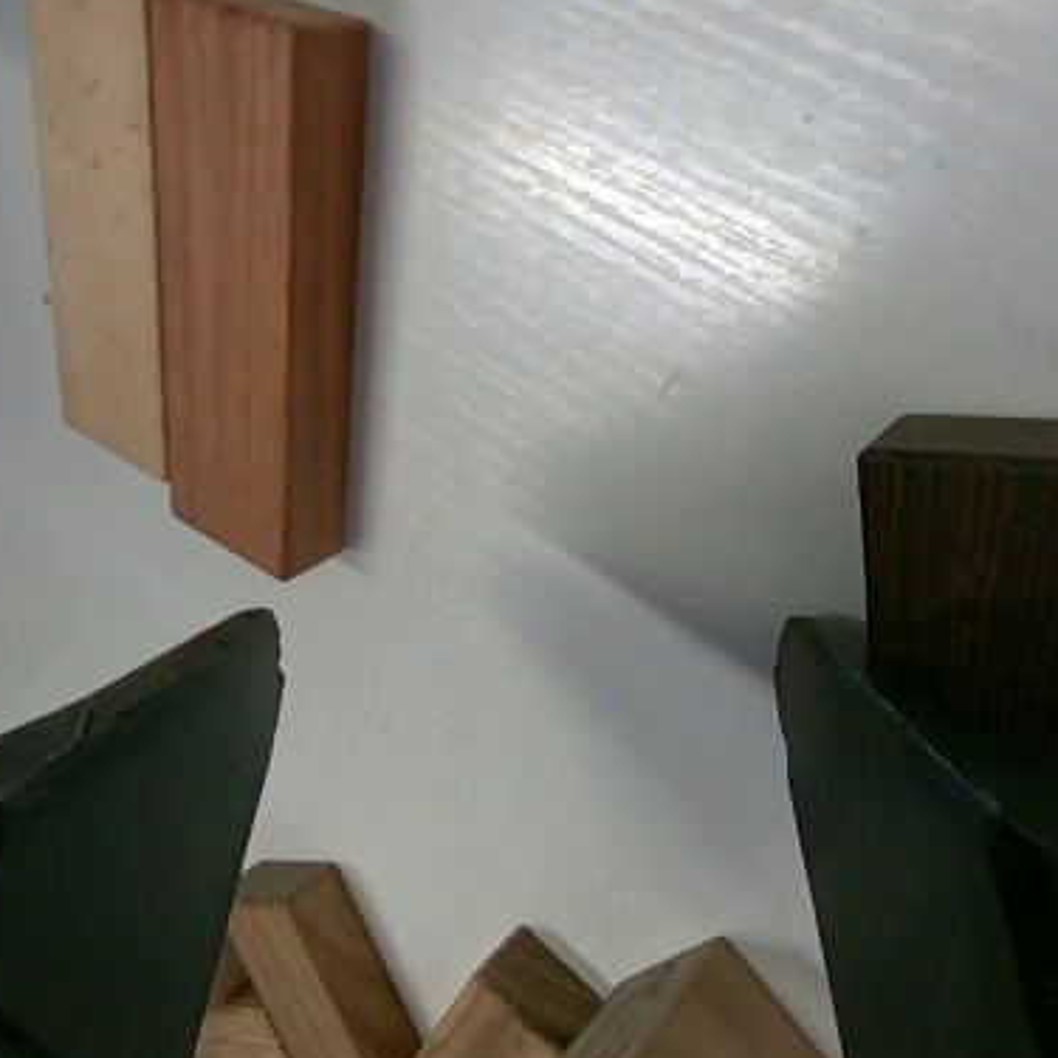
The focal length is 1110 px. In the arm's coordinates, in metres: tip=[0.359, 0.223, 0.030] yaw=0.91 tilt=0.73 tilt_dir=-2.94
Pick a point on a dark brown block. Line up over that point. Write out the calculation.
Dark brown block: at (1017, 534)
Where the gripper would land: (610, 578)
Error right in the picture ≈ 0.058 m
Error up in the picture ≈ 0.028 m
Picture right, in the arm's axes = (cos(yaw), sin(yaw)) = (cos(0.91), sin(0.91)) = (0.614, 0.790)
Picture up, in the arm's axes = (-sin(yaw), cos(yaw)) = (-0.790, 0.614)
Move = error right · picture right + error up · picture up = 0.058 · (0.614, 0.790) + 0.028 · (-0.790, 0.614) = (0.013, 0.063) m
Goal = tip + move = (0.359, 0.223) + (0.013, 0.063) = (0.372, 0.286) m
Length of the move = √(0.013² + 0.063²) = 0.064 m
Already lined up (within 0.02 m)? 0.064 ≥ 0.02, so no
